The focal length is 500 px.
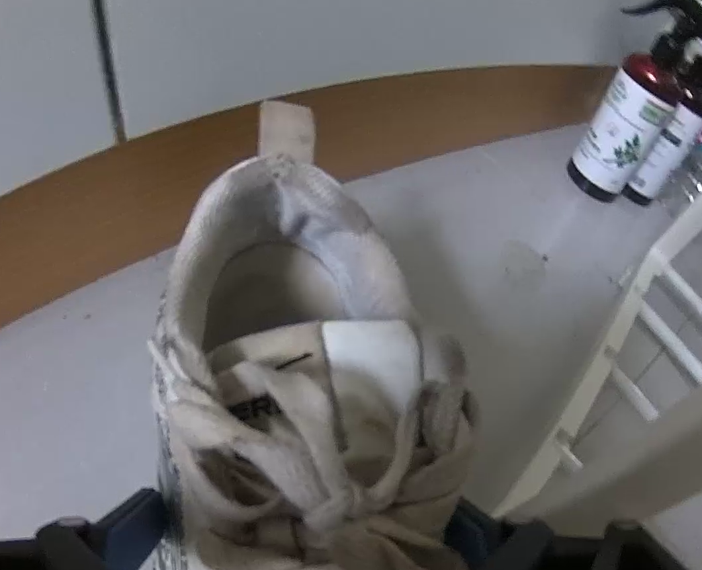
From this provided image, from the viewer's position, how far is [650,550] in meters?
0.073

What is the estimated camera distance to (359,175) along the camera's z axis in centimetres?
35.4

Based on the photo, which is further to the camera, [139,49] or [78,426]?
[78,426]

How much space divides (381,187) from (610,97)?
0.221 metres

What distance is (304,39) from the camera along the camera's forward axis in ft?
0.730

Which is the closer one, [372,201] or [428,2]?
[428,2]

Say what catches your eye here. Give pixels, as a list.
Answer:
- worn white sneaker [298, 335]

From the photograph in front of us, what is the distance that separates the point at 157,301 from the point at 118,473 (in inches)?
4.00

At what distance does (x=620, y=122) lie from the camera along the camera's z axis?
1.142 feet

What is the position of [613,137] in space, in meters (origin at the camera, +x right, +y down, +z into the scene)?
(0.221, -0.133, 0.360)

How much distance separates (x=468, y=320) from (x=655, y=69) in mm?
271

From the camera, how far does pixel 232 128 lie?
248mm

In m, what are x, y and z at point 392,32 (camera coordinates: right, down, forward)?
(0.026, -0.144, 0.250)

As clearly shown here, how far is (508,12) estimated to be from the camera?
28.3 centimetres

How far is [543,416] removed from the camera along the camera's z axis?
0.853 ft

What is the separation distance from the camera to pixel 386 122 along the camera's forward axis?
322 millimetres

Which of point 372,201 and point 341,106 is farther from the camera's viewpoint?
point 372,201

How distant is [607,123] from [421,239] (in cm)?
20.7
